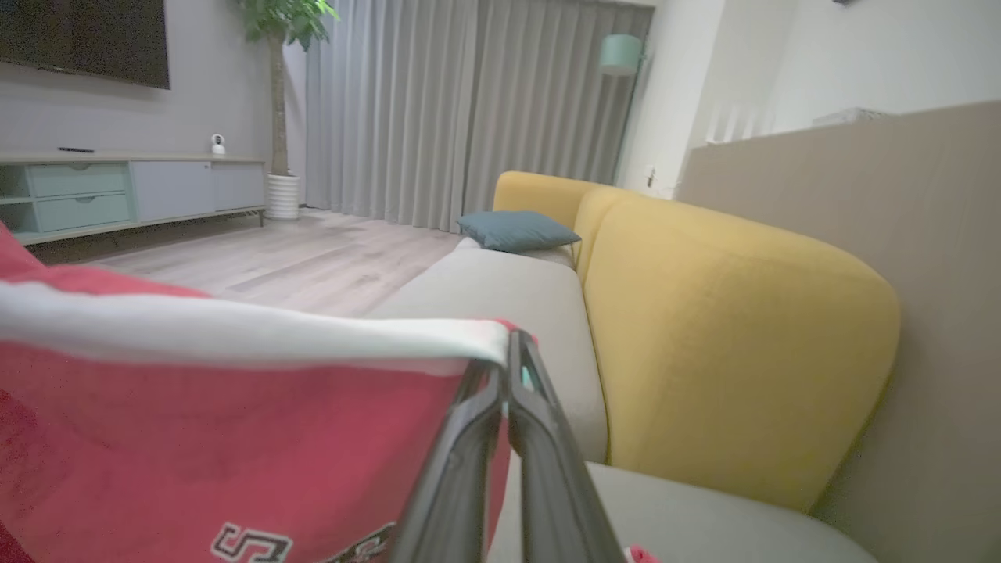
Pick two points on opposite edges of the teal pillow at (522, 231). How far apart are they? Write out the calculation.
Actual size ≈ 53.0 cm
Edges: (463, 231), (572, 231)
Size in the image = 572 - 463 = 109 px
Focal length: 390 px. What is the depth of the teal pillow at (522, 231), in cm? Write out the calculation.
Depth = focal length × actual size / size in the image = 390 × 53.0 / 109 = 189.6 cm
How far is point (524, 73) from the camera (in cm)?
336.6
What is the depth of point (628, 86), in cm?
329.9
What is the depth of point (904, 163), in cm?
56.5
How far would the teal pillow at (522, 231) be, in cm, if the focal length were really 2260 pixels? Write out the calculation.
Depth = focal length × actual size / size in the image = 2260 × 53.0 / 109 = 1098.9 cm
